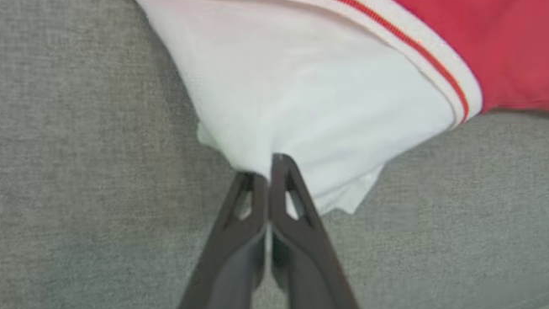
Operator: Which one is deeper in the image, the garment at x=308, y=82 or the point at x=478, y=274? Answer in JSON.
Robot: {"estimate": "point at x=478, y=274"}
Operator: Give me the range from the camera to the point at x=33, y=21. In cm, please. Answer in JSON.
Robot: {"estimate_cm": 13.2}
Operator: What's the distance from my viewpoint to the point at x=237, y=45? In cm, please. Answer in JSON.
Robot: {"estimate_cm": 13.5}
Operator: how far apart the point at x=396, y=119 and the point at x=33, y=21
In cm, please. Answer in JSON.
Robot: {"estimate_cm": 12.8}
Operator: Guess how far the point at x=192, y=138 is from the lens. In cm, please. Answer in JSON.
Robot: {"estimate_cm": 15.4}
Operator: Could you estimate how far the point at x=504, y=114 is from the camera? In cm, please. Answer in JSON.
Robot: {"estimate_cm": 23.5}
